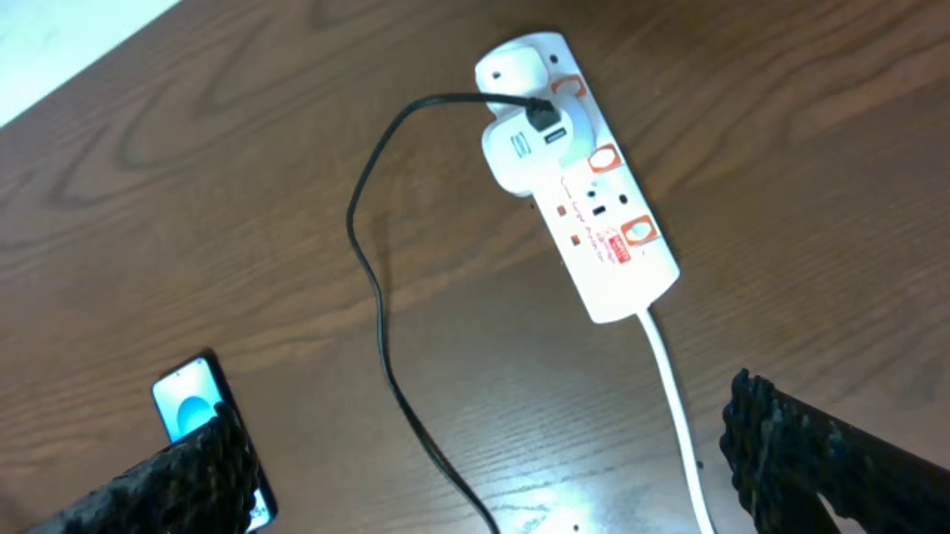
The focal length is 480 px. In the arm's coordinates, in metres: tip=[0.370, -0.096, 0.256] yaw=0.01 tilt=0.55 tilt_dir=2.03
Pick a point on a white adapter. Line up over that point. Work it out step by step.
White adapter: at (552, 155)
Going straight down, the gripper lands at: (565, 333)
Offset right in the picture ~ -0.002 m
Offset up in the picture ~ 0.114 m
Picture right, in the arm's axes = (cos(yaw), sin(yaw)) = (cos(0.01), sin(0.01)) = (1.000, 0.010)
Picture up, in the arm's axes = (-sin(yaw), cos(yaw)) = (-0.010, 1.000)
Move = offset right * picture right + offset up * picture up = -0.002 * (1.000, 0.010) + 0.114 * (-0.010, 1.000) = (-0.003, 0.114) m
Goal = tip + move = (0.370, -0.096) + (-0.003, 0.114) = (0.367, 0.018) m
Distance to move = sqrt((-0.003)**2 + 0.114**2) = 0.114 m
Lined up already (within 0.02 m)? 0.114 >= 0.02, so no
